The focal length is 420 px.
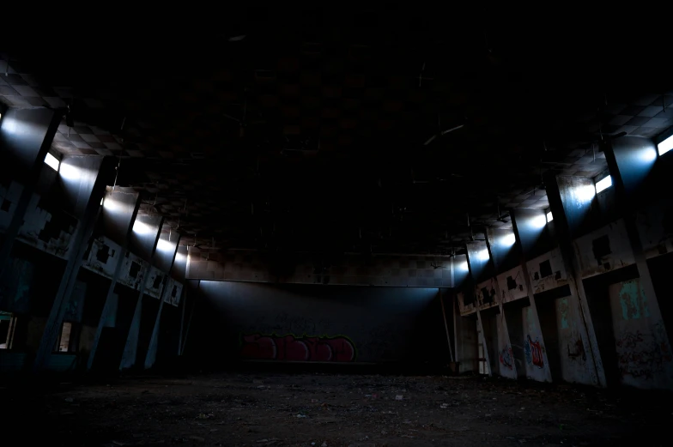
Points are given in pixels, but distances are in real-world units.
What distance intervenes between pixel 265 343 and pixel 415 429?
22.2 m

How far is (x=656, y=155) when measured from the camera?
12.1 m

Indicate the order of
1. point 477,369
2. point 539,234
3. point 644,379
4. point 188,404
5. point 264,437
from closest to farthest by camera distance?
1. point 264,437
2. point 188,404
3. point 644,379
4. point 539,234
5. point 477,369

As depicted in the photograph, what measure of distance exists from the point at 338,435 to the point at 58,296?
455 inches

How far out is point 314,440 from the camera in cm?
575

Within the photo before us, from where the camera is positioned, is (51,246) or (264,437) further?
(51,246)

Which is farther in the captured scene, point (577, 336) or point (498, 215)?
point (498, 215)

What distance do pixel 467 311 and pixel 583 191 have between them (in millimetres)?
11989

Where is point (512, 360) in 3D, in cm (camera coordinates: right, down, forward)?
(804, 626, 1936)

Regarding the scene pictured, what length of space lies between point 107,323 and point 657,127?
21.6m

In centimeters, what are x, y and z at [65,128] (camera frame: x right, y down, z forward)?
(-790, -278, 1239)

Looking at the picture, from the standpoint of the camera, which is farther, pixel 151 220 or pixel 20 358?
pixel 151 220

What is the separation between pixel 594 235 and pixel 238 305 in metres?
21.5

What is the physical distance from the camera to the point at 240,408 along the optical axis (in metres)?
8.72

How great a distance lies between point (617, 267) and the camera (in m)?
12.3

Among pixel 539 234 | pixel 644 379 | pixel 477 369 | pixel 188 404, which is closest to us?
pixel 188 404

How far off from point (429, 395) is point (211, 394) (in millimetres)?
6122

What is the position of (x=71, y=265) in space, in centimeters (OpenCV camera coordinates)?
(-873, 139, 1400)

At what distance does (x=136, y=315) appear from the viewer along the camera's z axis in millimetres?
20453

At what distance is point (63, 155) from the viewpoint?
14.3 m

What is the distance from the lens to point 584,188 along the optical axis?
49.4 feet

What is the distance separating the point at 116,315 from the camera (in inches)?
777

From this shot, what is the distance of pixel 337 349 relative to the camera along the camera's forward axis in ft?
91.0
